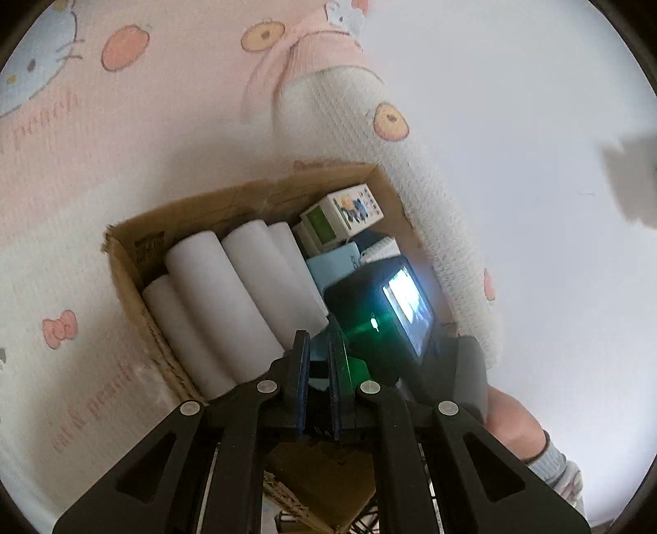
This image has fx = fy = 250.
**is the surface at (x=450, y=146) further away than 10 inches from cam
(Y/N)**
Y.

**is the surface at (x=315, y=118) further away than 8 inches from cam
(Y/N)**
Y.

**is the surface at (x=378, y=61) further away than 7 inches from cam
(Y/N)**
Y.

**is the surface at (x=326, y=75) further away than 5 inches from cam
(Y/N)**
Y.

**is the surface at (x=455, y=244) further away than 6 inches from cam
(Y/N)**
Y.

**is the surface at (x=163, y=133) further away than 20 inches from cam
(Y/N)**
N.

